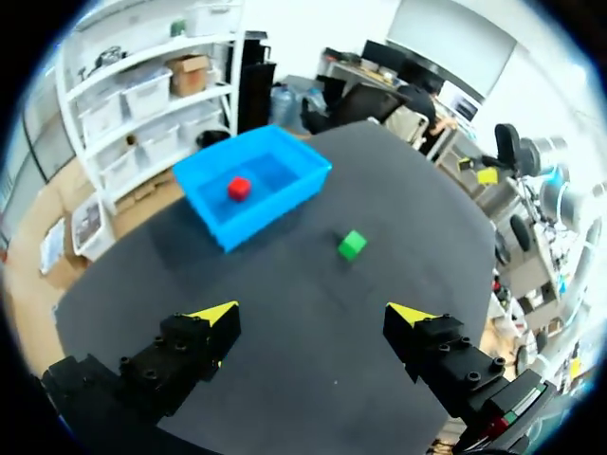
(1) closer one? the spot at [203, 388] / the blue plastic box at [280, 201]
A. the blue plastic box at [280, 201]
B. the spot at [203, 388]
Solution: B.
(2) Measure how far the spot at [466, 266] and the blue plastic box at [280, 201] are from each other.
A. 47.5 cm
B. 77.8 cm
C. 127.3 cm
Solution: A.
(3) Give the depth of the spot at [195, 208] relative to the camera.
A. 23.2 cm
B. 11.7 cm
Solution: A.
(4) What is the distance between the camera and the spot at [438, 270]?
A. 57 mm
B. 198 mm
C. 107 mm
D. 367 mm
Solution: D.
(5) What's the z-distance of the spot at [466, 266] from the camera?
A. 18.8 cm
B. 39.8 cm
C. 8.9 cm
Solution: B.
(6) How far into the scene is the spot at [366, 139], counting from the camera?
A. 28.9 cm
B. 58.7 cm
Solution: B.
